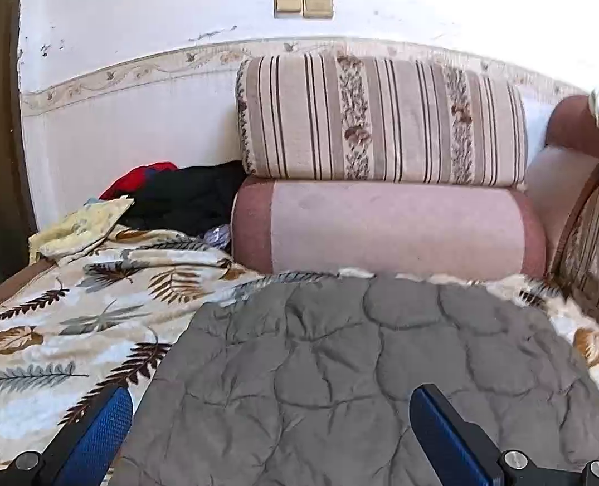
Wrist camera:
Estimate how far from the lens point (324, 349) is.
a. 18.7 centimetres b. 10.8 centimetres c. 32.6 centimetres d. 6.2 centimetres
c
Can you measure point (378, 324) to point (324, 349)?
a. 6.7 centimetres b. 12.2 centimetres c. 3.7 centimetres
a
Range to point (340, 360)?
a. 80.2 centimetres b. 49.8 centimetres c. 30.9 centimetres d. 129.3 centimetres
c
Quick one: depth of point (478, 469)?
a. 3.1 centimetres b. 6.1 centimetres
b
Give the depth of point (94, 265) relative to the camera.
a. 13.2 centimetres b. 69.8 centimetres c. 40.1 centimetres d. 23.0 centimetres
b
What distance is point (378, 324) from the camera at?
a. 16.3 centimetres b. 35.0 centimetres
b
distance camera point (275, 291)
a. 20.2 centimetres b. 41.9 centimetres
b
